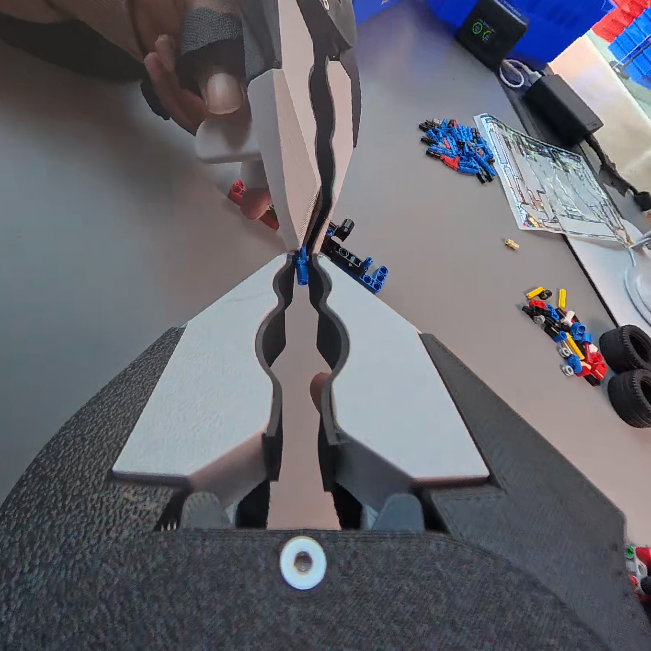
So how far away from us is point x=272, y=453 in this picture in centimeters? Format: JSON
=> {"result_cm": 7.6}
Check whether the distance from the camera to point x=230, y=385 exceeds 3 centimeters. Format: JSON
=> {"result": true}
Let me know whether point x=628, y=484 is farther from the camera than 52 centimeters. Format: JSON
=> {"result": false}
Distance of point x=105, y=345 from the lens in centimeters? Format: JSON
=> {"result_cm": 18.0}
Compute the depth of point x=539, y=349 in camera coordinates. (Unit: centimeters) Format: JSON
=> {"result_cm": 32.0}
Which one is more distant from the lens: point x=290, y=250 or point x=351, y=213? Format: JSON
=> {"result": "point x=351, y=213"}
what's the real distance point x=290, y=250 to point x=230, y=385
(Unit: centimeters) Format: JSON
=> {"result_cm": 8.0}
